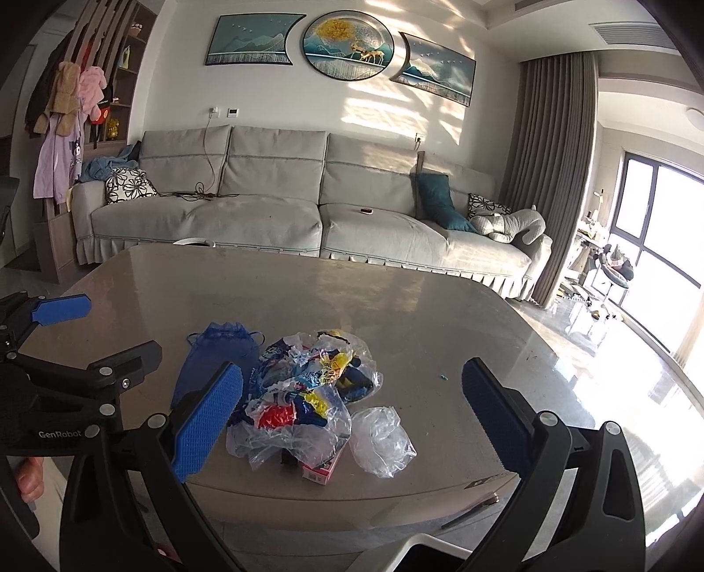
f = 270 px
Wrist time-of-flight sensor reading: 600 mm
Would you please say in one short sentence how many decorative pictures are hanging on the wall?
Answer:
There are three decorative pictures on the wall.
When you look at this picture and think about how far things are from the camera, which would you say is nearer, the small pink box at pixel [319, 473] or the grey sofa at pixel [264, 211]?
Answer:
the small pink box
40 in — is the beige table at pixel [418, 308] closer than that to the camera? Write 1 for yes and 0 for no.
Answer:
1
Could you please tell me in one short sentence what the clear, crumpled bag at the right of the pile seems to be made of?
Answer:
It seems to be made of thin plastic.
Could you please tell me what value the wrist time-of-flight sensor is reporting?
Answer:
600 mm
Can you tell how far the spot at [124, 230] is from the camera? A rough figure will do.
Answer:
roughly 43 in
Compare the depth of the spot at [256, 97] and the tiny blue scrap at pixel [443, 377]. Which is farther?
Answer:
the spot at [256, 97]
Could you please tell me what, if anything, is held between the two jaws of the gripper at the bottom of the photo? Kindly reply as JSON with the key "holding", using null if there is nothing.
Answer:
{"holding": null}
